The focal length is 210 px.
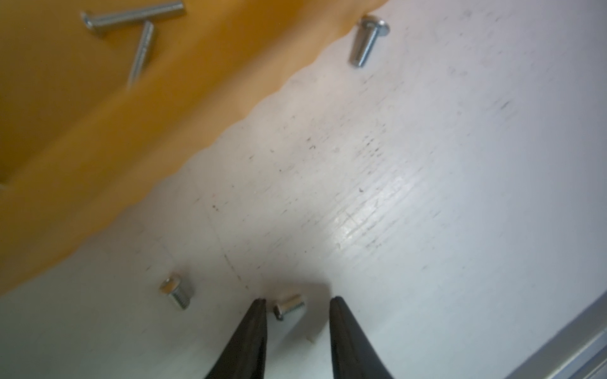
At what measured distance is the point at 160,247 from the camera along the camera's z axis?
0.285 feet

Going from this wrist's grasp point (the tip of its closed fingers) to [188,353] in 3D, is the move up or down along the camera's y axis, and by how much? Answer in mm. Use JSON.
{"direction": "down", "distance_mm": 18}

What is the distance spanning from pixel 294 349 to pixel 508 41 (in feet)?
0.515

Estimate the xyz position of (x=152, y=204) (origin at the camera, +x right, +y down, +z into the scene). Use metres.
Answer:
(-0.059, 0.007, 0.084)

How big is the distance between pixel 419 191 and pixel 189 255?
4.02 inches

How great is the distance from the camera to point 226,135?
0.276 ft

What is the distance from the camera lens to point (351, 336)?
0.228ft

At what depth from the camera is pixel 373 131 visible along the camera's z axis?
0.293 feet

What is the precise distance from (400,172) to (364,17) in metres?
0.059

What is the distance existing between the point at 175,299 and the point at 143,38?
0.304ft

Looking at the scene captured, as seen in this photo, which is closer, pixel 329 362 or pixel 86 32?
pixel 86 32

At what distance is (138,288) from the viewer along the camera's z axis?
0.289 ft

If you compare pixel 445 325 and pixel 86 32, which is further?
pixel 445 325

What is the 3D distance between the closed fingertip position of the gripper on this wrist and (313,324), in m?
0.010

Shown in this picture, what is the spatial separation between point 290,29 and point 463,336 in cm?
15.3

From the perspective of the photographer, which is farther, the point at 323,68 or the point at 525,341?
the point at 525,341

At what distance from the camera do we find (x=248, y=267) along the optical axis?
0.299 feet

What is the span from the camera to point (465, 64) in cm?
8.9

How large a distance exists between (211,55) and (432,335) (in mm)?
151

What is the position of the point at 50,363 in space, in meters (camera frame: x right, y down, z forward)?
(-0.105, 0.070, 0.089)

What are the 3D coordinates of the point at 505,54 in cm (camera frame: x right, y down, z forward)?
(8.7, -5.3, 9.0)

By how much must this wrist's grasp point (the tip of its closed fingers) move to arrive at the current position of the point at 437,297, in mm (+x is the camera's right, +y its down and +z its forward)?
(65, -1, 6)

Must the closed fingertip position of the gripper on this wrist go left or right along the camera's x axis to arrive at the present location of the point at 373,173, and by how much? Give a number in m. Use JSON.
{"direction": "right", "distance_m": 0.032}

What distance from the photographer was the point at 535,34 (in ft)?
0.296

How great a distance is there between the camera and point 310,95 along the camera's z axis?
8.5 centimetres
